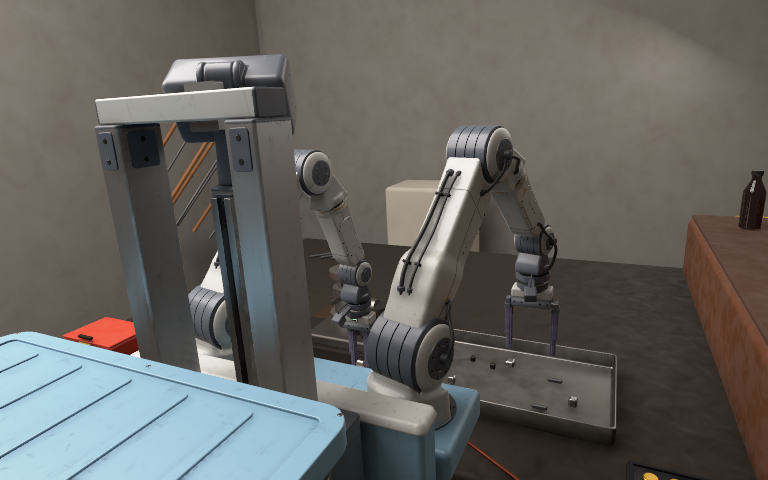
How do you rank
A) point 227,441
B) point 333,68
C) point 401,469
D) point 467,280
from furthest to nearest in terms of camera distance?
point 333,68
point 467,280
point 401,469
point 227,441

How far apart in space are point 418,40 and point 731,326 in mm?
3076

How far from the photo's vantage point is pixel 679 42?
2.985 metres

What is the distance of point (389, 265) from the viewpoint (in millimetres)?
2237

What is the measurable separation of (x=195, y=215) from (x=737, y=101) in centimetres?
373.1

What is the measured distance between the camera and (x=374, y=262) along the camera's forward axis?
7.517 ft

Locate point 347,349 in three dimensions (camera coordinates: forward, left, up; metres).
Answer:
(1.347, 0.101, -0.304)

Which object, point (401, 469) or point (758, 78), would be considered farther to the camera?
point (758, 78)

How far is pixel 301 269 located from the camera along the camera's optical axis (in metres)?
0.564

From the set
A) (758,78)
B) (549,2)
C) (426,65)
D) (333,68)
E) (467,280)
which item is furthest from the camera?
(333,68)

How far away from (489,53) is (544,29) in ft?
1.282

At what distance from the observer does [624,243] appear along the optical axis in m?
3.414

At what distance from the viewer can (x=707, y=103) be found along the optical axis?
3.004m

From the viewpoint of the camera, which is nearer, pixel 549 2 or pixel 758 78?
pixel 758 78

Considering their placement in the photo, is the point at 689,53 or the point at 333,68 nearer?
the point at 689,53

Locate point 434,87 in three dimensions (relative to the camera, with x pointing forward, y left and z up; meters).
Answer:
(3.697, -0.384, 1.161)

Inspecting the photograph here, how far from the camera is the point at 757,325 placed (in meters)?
1.005

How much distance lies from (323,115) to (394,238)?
135.7cm

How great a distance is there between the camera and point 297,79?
164.61 inches

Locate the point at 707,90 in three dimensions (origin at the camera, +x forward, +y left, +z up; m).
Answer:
(2.987, -1.990, 0.920)

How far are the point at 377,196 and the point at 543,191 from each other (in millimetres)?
1358

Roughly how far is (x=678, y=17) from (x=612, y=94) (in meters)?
0.546

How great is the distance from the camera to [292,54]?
4.139 metres
